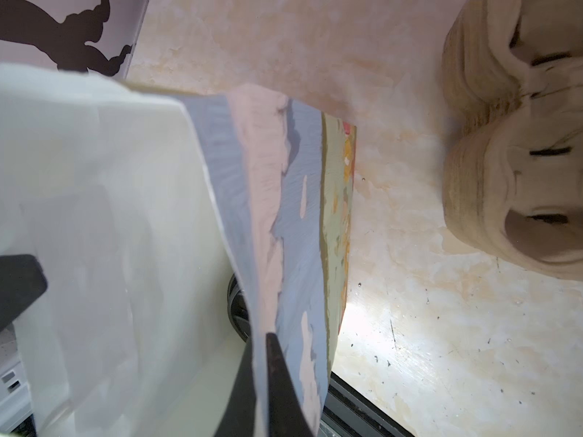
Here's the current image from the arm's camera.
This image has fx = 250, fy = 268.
* **sensor-to-point at 446,409 distance:** 32 centimeters
* **sensor-to-point at 378,337 distance:** 33 centimeters
* **sensor-to-point at 252,35 distance:** 33 centimeters
